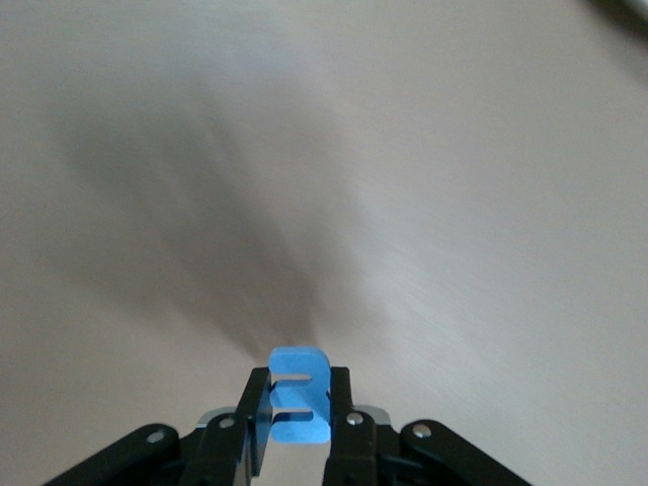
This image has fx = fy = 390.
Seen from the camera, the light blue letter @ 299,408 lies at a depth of 14.5cm.
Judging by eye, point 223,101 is 18.1cm from the camera.
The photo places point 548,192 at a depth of 19.1cm.
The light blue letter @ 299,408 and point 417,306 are 8.0cm apart.
